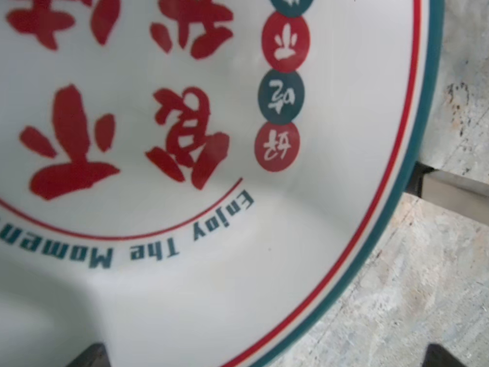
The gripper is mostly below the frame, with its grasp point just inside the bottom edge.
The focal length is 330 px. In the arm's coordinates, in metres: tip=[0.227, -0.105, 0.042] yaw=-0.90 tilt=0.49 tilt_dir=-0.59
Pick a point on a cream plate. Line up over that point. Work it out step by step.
Cream plate: pixel (122, 78)
Where the gripper would land: (224, 293)
Error right in the picture ≈ -0.025 m
Error up in the picture ≈ 0.073 m
Picture right, in the arm's axes = (cos(yaw), sin(yaw)) = (cos(-0.90), sin(-0.90)) = (0.622, -0.783)
Picture up, in the arm's axes = (-sin(yaw), cos(yaw)) = (0.783, 0.622)
Move = error right × picture right + error up × picture up = -0.025 × (0.622, -0.783) + 0.073 × (0.783, 0.622) = (0.042, 0.065) m
Target = tip + move = (0.227, -0.105) + (0.042, 0.065) = (0.269, -0.040) m
Length of the move = √(0.042² + 0.065²) = 0.077 m
Lined up to begin with (within 0.02 m)? 0.077 ≥ 0.02, so no
